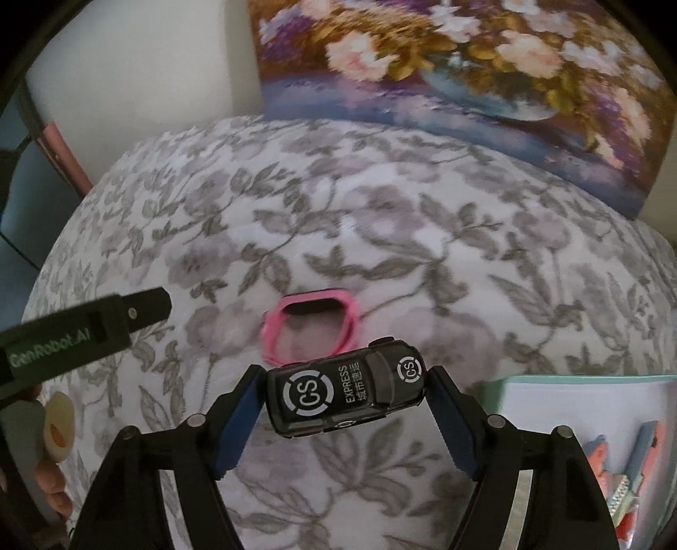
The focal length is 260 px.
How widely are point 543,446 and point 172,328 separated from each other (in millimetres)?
241

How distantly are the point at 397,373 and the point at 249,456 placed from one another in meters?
0.113

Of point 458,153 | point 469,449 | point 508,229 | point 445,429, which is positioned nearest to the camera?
point 469,449

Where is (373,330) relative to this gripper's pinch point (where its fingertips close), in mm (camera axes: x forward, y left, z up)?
(34, -18, 16)

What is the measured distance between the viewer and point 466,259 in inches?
7.06

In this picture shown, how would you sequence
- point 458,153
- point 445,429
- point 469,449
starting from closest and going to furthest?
1. point 469,449
2. point 445,429
3. point 458,153

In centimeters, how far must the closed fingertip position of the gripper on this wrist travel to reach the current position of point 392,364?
3.7

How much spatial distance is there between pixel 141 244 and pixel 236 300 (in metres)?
0.174

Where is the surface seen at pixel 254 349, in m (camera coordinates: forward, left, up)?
(0.166, 0.060, -0.035)

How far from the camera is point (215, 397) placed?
0.504 ft

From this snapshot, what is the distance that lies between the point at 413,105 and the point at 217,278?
29.0cm

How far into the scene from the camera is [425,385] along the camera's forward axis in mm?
99

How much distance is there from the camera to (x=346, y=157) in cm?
24.6

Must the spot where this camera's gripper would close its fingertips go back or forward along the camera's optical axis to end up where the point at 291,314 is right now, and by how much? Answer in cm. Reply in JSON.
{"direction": "forward", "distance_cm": 4.5}

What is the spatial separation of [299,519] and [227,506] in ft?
0.167

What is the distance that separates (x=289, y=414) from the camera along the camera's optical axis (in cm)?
8.7

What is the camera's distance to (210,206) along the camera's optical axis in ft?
0.783

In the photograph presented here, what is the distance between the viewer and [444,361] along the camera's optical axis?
0.493 feet

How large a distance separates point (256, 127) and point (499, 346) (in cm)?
40.6

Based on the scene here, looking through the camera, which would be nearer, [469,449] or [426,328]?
[469,449]

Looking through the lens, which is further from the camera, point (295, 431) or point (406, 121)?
point (406, 121)

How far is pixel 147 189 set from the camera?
11.37 inches

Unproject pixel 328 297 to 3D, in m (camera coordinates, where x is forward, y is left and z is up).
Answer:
(0.167, 0.009, 0.001)

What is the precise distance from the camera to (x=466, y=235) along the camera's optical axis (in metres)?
0.188

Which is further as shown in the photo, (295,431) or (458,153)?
(458,153)

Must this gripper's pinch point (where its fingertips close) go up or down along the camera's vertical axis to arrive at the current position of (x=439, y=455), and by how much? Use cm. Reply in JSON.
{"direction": "down", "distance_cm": 5.7}

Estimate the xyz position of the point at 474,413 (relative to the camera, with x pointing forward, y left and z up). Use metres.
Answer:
(0.070, -0.042, -0.037)
